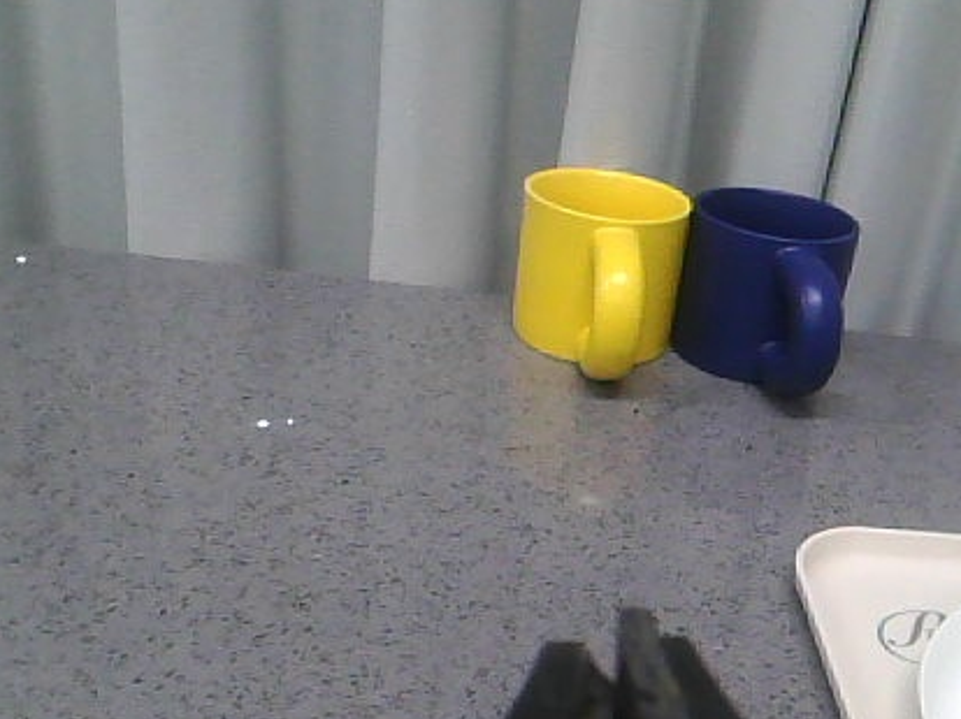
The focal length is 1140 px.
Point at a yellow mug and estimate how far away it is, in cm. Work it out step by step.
Position in the image: (600, 230)
Edge pixels: (519, 260), (677, 287)
Size in pixels = sqrt((677 - 519)**2 + (287 - 260)**2) = 160 px
Actual size ~ 8.4 cm
Depth = focal length * actual size / size in pixels = 1140 * 8.4 / 160 = 59.9 cm
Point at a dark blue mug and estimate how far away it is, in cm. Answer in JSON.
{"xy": [760, 316], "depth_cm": 58.2}
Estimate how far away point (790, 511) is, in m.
0.493
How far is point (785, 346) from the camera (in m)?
0.572
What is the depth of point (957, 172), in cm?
65.7
